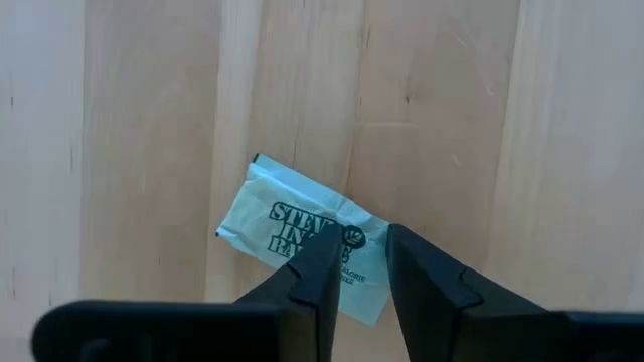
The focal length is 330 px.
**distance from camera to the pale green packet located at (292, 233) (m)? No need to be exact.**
about 0.10 m

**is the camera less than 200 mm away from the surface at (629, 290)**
yep

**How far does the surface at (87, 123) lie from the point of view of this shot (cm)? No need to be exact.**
about 11 cm

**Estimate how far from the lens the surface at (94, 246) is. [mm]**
about 110 mm

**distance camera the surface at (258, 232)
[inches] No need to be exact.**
about 4 in

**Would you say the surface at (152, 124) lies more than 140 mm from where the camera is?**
nope

